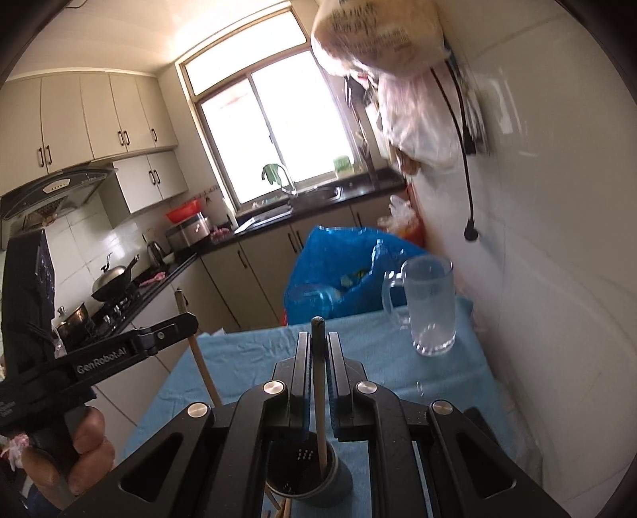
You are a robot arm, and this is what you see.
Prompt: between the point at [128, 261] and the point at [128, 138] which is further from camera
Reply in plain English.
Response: Farther: the point at [128, 261]

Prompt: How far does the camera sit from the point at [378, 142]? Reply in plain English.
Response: Close to 5ft.

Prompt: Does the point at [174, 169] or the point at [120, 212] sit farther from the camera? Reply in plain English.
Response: The point at [174, 169] is the farther one.

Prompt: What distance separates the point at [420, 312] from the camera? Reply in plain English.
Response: 1ft.

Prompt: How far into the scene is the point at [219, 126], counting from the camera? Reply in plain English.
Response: The depth is 6ft.

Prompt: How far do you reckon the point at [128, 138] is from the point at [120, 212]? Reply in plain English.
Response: Approximately 2ft.

